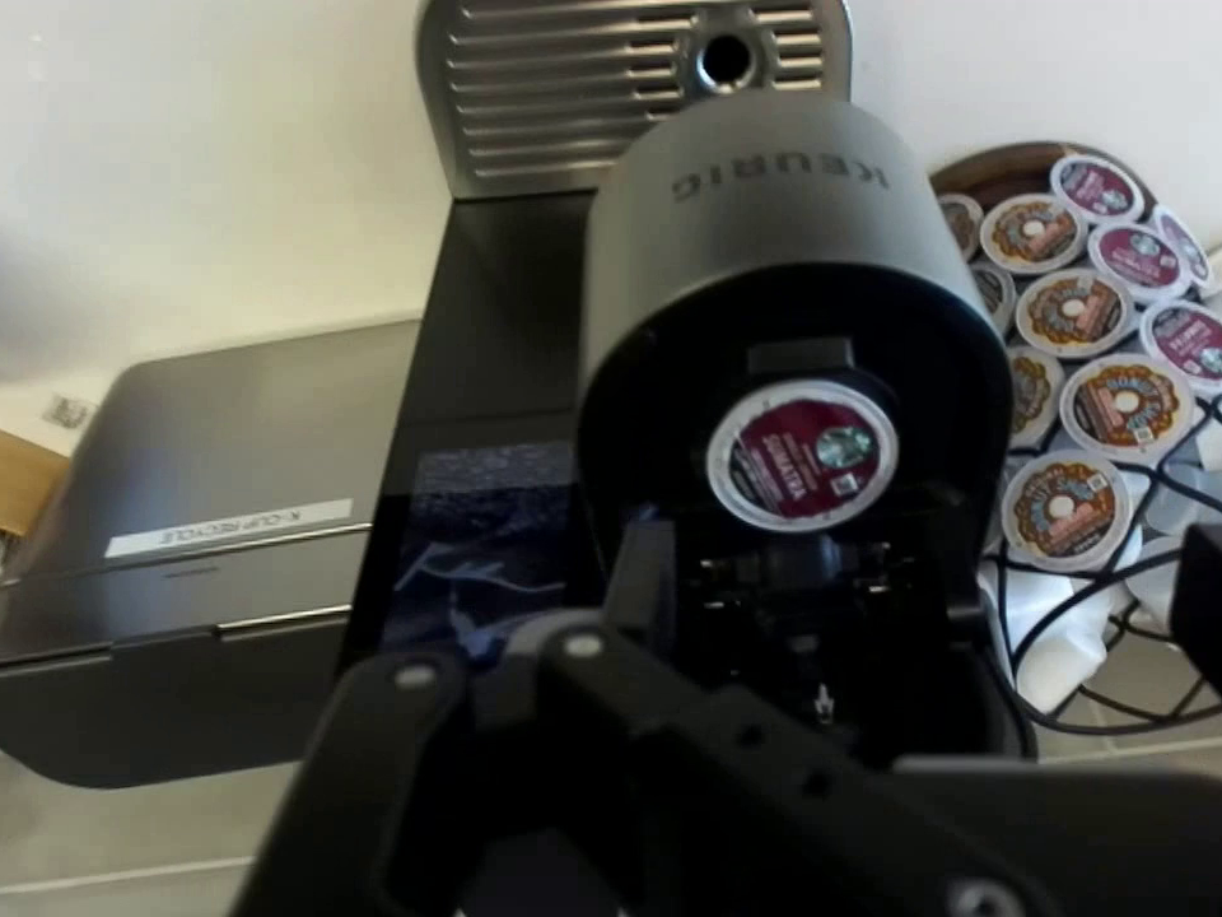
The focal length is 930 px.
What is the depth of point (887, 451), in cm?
24.7
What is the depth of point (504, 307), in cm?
40.2
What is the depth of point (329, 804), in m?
0.09
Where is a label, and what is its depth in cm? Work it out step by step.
Position in the image: (257, 524)
Opposite edges: (107, 548), (351, 509)
Size in pixels = sqrt((351 - 107)**2 + (548 - 509)**2) = 247 px
True size ~ 12.0 cm
Depth = focal length * true size / size in pixels = 930 * 12.0 / 247 = 45.2 cm
